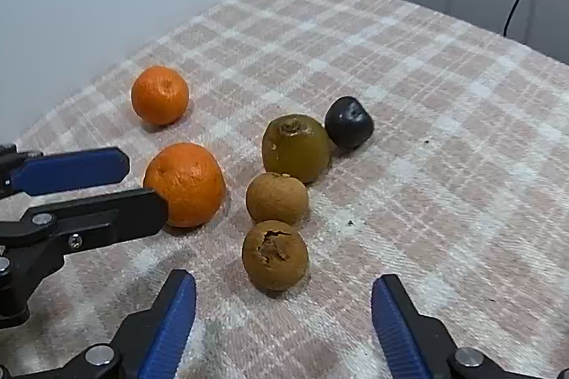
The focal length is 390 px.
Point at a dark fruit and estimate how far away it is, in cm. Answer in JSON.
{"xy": [348, 123], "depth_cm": 18.2}
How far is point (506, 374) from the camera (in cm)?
6.5
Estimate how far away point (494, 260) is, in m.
0.137
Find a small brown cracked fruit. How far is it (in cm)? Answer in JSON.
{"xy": [275, 255], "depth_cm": 13.9}
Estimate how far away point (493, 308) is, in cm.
12.6
